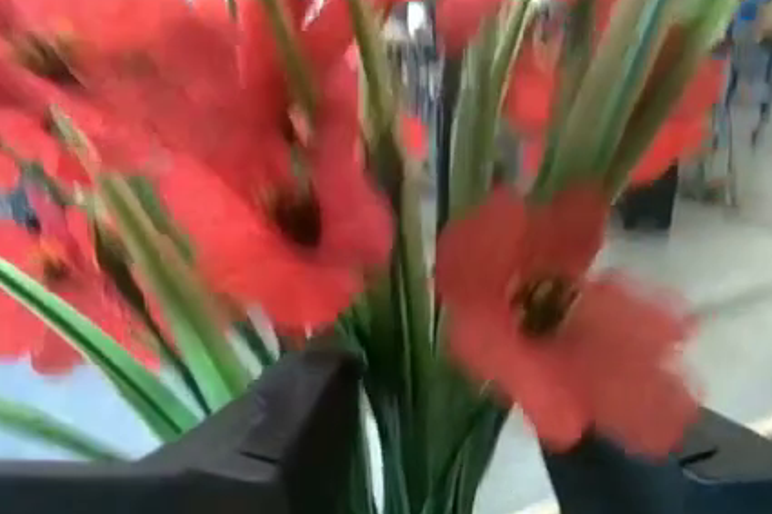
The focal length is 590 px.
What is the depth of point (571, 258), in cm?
8.2
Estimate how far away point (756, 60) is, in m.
4.459
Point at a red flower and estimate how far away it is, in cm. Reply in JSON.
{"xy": [567, 338], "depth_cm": 8.0}
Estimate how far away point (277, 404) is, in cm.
7.0
